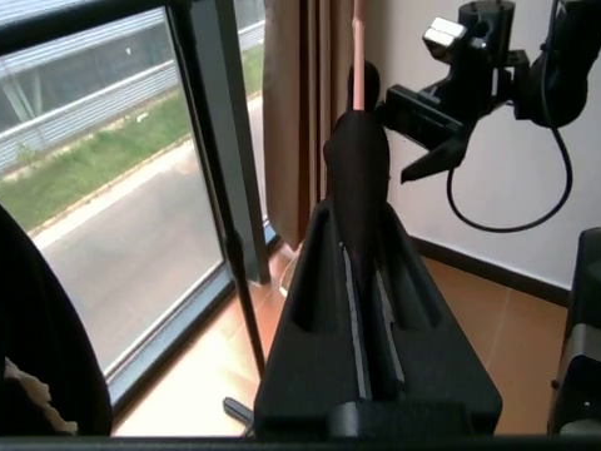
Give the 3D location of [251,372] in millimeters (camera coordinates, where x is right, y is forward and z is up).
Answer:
(-165, 1374, -497)

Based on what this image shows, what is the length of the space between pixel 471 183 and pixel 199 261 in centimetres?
101.2

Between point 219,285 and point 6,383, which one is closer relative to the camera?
point 6,383

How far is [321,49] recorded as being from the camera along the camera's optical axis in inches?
42.74

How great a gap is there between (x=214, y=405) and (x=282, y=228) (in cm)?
68.1

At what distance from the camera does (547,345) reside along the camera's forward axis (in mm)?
1395

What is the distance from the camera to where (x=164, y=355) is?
4.556ft

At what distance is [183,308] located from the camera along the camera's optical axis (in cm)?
149.9

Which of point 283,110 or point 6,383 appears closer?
point 6,383

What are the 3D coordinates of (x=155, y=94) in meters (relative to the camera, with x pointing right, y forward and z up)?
(-0.343, 0.981, 0.313)

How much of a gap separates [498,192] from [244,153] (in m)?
0.870

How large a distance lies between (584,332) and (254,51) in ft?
3.241

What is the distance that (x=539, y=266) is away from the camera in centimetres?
144.8

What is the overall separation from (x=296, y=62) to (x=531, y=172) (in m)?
0.814

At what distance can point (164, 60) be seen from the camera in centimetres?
96.3

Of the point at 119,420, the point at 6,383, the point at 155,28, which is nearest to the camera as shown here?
the point at 6,383

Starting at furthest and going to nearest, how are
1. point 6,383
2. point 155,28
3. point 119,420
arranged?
point 119,420, point 155,28, point 6,383

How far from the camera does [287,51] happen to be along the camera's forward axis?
1.052 m

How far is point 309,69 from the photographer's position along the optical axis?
3.650 feet

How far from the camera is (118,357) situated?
1.290 metres

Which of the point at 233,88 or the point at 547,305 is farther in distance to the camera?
the point at 547,305

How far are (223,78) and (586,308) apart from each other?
0.832m

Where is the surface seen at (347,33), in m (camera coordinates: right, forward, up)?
(0.128, 1.082, 0.519)
